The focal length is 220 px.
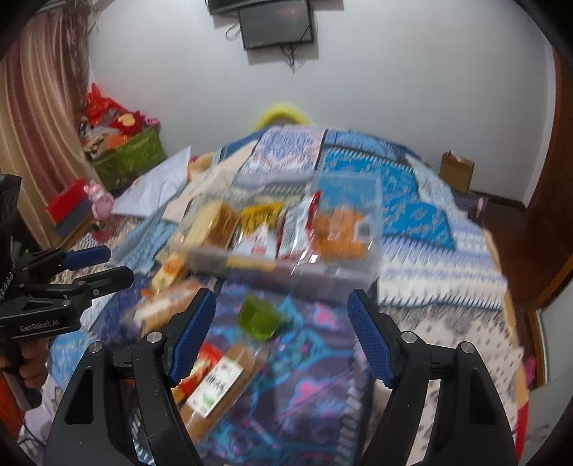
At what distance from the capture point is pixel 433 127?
0.995m

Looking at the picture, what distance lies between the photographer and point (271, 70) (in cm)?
102.3

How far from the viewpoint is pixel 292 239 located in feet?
0.813

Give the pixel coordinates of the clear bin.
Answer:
(282, 233)

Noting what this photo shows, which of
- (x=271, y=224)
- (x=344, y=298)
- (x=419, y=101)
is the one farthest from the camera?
(x=419, y=101)

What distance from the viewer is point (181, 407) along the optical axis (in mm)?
138

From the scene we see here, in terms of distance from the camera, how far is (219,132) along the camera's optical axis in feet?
4.523

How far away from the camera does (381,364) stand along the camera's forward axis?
0.213 ft

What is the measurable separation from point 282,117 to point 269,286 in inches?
48.58

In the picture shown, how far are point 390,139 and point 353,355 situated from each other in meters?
1.353

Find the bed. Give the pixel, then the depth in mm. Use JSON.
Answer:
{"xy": [412, 200], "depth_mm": 344}

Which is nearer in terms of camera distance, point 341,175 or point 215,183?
point 341,175

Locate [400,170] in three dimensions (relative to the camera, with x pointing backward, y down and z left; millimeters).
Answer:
(-436, -154, -275)

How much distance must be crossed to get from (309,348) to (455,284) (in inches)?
7.71

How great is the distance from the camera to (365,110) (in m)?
1.079

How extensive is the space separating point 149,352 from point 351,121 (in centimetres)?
139.9

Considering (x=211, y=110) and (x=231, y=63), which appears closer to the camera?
(x=231, y=63)

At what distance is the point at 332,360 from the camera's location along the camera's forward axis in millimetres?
190

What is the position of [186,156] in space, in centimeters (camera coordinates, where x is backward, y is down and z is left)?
(-86.3, -35.3, 40.9)
